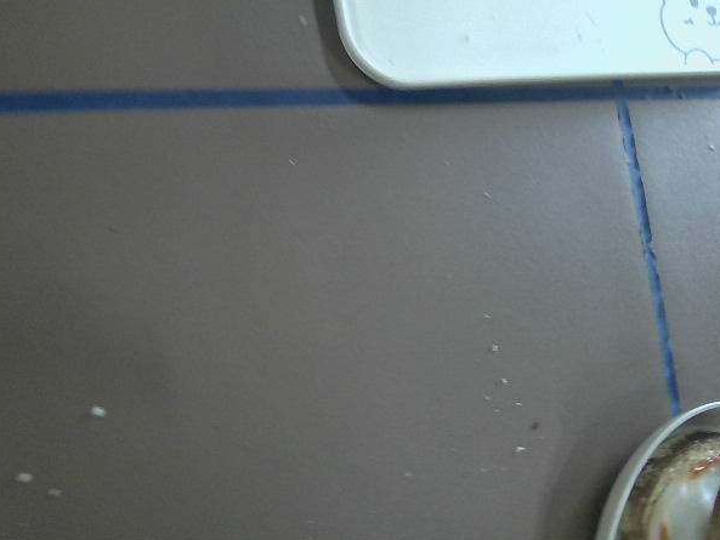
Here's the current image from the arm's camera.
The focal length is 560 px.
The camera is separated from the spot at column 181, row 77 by 0.282 m.
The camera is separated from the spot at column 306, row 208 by 0.296 m.
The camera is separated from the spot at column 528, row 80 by 0.358 m.
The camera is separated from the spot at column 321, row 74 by 0.308 m.
